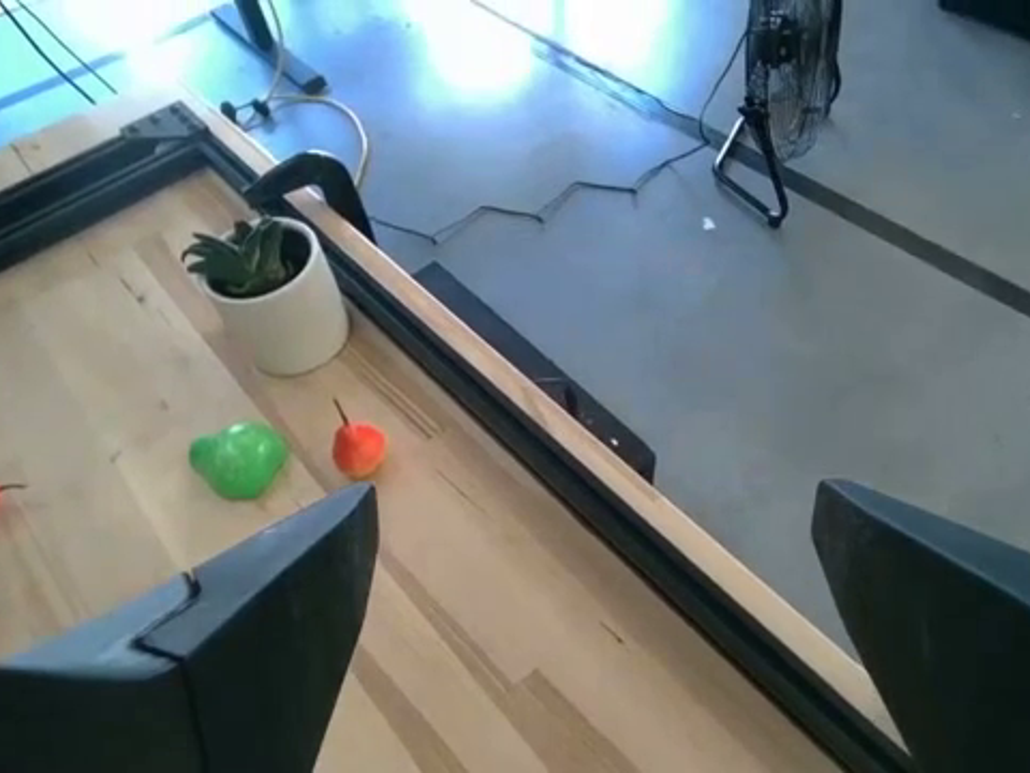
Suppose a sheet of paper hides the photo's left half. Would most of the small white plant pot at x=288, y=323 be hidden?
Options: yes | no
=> yes
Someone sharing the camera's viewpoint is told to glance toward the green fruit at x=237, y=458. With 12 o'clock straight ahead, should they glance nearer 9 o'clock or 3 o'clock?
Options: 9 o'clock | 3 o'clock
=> 9 o'clock
